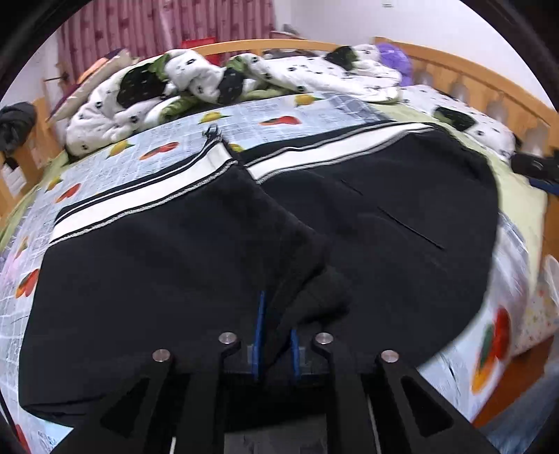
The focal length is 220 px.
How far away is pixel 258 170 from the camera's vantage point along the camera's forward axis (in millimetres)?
222

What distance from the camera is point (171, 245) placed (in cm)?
15.8

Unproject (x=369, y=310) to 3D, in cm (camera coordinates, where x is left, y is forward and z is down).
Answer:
(-6.1, 12.7, 4.5)

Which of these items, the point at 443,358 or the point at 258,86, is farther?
the point at 258,86

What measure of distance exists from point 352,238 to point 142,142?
1.629ft

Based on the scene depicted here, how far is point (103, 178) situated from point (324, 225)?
16.13 inches

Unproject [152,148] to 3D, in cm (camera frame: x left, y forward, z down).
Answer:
(25.3, 35.7, -19.2)

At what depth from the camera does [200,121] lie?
429mm

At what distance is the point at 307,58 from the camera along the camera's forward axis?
2.507 feet

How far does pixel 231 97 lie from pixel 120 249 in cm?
55.9

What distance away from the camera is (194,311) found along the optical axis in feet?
0.422

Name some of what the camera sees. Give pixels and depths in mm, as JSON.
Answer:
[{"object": "slit pocket", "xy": [412, 230], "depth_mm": 166}]

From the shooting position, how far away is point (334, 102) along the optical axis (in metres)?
0.458

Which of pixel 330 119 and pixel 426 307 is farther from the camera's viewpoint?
pixel 330 119

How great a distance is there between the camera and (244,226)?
0.524ft

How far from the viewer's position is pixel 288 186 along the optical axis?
20.2 centimetres

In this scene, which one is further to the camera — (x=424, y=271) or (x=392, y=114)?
(x=392, y=114)

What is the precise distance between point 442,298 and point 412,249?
50 mm
